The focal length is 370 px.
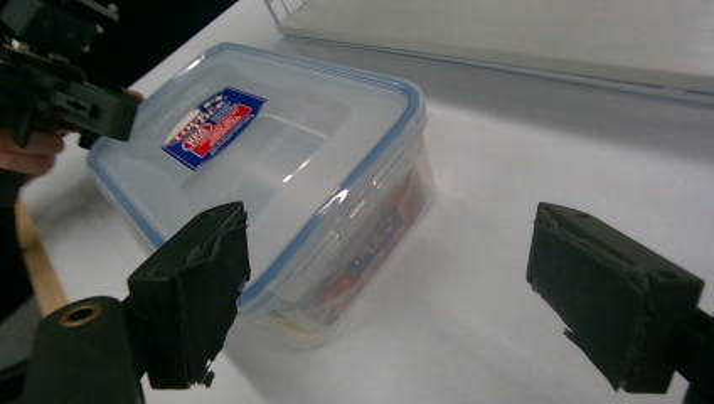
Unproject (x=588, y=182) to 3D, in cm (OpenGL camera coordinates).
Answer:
(11.1, 0.9, -17.4)

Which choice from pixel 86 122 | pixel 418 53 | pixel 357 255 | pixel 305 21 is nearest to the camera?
pixel 357 255

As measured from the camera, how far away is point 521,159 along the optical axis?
0.194 metres

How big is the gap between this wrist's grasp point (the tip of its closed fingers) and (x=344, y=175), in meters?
0.036

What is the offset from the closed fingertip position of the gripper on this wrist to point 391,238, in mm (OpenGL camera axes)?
(8, -11, -67)

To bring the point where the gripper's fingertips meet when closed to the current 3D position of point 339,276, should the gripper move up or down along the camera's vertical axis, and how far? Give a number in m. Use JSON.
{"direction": "down", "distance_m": 0.026}

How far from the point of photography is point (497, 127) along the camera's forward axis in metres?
0.212

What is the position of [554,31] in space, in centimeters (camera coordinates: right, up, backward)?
(12.2, 10.5, -22.4)

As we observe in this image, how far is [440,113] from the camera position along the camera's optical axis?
233 millimetres

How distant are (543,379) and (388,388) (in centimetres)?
6.0

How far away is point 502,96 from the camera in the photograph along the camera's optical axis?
22.4cm

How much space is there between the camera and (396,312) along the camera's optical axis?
0.170 meters

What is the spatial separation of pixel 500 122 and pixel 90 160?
24.6 centimetres

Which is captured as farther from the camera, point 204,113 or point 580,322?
point 204,113

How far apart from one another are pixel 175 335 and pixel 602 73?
0.761ft

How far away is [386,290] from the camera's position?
6.99 inches

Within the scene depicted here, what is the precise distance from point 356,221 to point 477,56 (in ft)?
0.548

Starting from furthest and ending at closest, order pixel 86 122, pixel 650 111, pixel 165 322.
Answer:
pixel 86 122 > pixel 650 111 > pixel 165 322

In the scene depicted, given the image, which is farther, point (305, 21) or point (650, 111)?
point (305, 21)

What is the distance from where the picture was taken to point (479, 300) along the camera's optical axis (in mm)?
160

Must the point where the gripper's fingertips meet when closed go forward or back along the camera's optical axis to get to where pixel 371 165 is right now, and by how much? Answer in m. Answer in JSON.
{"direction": "forward", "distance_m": 0.027}

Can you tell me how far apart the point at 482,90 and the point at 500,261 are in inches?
4.74

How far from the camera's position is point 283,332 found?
0.183 meters

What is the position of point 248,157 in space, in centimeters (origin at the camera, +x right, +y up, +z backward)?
(-4.9, 2.0, -16.5)

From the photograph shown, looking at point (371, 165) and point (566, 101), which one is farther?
point (566, 101)

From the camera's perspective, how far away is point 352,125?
6.11 inches

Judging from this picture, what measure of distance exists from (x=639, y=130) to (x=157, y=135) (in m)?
0.254
